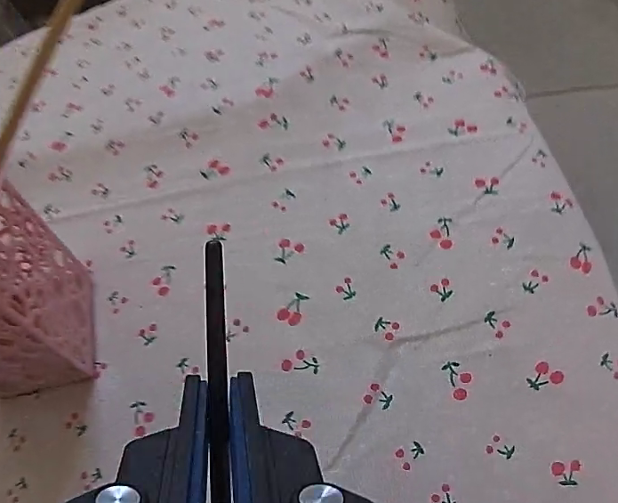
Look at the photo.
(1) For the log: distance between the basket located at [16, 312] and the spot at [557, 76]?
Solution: Estimated: 725 mm.
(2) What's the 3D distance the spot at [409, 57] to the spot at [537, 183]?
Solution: I get 131 mm.
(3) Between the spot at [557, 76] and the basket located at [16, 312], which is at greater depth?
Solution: Farther: the spot at [557, 76]
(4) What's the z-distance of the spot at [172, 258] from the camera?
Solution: 300 mm or so.
